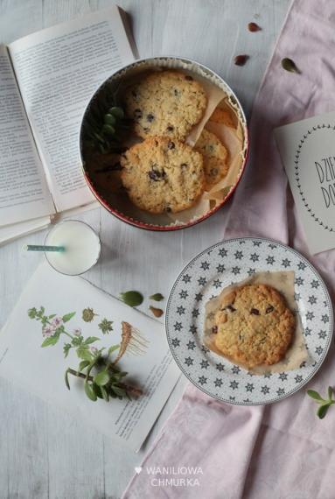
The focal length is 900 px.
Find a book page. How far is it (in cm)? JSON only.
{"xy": [66, 90], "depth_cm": 105.6}
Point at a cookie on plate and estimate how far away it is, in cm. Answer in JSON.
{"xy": [254, 326], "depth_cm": 101.8}
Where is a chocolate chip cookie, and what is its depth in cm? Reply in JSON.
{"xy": [163, 175], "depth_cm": 101.2}
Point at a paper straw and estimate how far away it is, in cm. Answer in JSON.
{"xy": [44, 248], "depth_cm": 103.3}
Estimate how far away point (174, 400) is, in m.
1.05
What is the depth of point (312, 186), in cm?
103.6
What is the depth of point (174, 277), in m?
1.05
